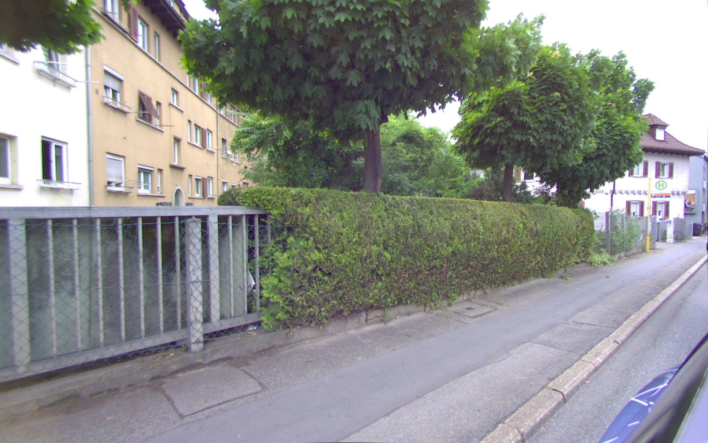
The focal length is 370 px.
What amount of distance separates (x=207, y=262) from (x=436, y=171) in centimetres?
1042

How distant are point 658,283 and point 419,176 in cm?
711

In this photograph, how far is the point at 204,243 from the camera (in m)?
3.31

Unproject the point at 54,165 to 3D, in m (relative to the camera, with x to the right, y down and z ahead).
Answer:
(-8.39, -1.42, 10.42)

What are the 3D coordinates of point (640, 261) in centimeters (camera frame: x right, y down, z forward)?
(992, 144, 1246)

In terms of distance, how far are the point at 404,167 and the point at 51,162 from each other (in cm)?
1063

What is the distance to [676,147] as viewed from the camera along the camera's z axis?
27.1m

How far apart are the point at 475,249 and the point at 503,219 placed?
1.06 m

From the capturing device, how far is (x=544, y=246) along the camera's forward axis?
7.86 m

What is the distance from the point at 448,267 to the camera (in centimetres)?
549

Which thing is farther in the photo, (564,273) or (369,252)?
(564,273)

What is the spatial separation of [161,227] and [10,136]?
29.9ft

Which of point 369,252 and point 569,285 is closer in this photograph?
point 369,252

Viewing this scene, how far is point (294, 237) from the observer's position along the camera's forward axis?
12.2 ft

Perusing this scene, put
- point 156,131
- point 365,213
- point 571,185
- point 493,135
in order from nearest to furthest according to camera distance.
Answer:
point 365,213 → point 493,135 → point 571,185 → point 156,131

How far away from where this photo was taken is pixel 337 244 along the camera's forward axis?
3.95 m

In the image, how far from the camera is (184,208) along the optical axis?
312 centimetres

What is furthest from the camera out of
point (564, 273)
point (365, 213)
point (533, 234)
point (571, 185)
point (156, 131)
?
point (156, 131)

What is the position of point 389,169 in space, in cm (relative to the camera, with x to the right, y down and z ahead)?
(141, -161, 1269)

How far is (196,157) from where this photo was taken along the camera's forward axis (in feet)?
70.6

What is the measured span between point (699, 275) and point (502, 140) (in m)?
8.34

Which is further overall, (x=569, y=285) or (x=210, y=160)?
(x=210, y=160)

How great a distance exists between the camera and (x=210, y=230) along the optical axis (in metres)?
3.30
